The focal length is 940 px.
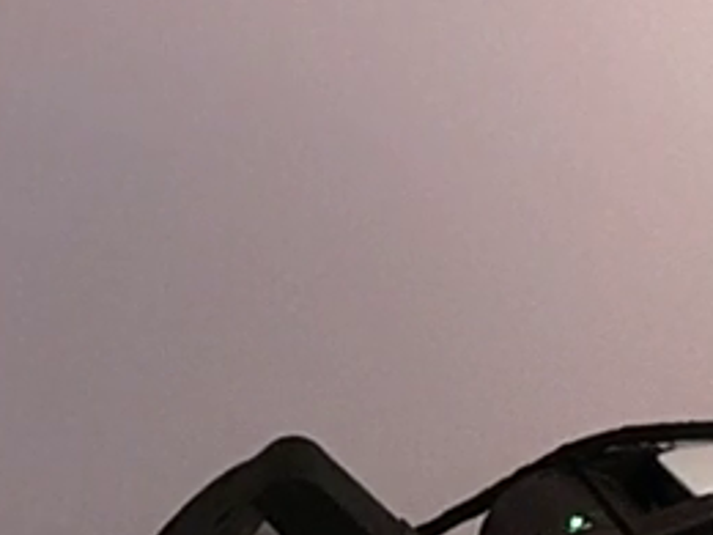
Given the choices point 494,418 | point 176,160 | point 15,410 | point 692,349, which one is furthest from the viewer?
point 15,410

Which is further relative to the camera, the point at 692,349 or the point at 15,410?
the point at 15,410

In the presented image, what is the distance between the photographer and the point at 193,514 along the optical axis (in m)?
0.272

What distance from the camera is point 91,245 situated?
0.677 meters

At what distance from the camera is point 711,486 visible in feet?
0.873

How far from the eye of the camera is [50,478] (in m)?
0.702

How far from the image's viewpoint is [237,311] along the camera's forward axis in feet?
2.121

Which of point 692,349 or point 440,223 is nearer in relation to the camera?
point 692,349

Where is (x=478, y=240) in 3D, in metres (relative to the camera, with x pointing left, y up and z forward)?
(-0.078, 0.018, 0.597)

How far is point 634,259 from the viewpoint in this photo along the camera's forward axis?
0.570 metres

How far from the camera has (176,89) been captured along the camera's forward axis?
0.651 meters

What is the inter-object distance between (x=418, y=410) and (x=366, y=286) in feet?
0.291

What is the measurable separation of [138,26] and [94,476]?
34.3 centimetres

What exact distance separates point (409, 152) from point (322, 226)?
0.077m

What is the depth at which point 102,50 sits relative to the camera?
667 millimetres

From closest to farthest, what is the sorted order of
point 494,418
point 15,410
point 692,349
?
point 692,349 < point 494,418 < point 15,410

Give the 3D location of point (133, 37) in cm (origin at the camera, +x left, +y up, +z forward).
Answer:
(16.1, 17.0, 65.9)

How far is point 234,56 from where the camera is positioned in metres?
0.637

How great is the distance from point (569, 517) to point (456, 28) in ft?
1.291

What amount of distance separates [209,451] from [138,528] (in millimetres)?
93

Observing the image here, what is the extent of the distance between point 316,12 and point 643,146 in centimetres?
23.2

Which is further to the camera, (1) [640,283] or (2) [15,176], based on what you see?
(2) [15,176]

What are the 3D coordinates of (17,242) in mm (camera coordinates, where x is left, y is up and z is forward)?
(264, 21, 698)
